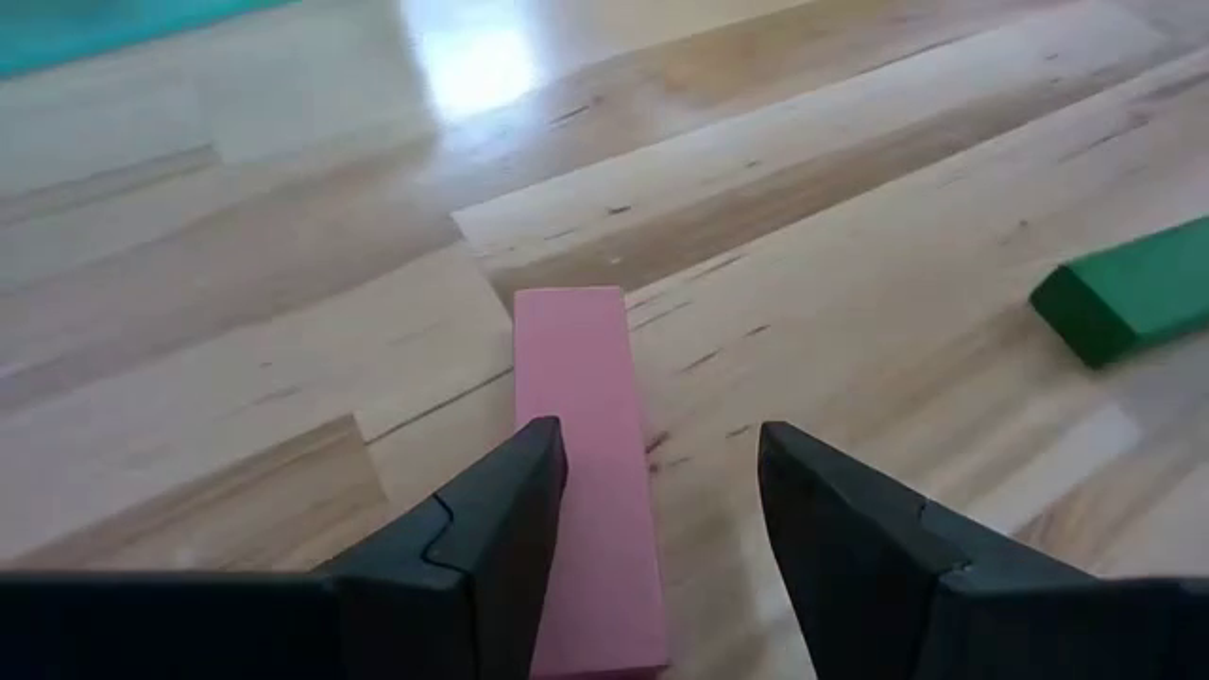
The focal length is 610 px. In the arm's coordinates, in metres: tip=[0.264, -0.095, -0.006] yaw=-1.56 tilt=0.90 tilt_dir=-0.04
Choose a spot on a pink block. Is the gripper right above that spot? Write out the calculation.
Pink block: pixel (586, 473)
Spot straight below the gripper: (657, 475)
Gap right in the picture ~ -0.014 m
Gap up in the picture ~ -0.003 m
Picture right, in the arm's axes = (cos(yaw), sin(yaw)) = (cos(-1.56), sin(-1.56)) = (0.011, -1.000)
Picture up, in the arm's axes = (-sin(yaw), cos(yaw)) = (1.000, 0.011)
Move = gap right * picture right + gap up * picture up = -0.014 * (0.011, -1.000) + (-0.003) * (1.000, 0.011) = (-0.003, 0.014) m
Goal = tip + move = (0.264, -0.095) + (-0.003, 0.014) = (0.261, -0.081) m
Distance to move = sqrt((-0.003)**2 + 0.014**2) = 0.014 m
Lined up (within 0.02 m)? 0.014 < 0.02, so yes
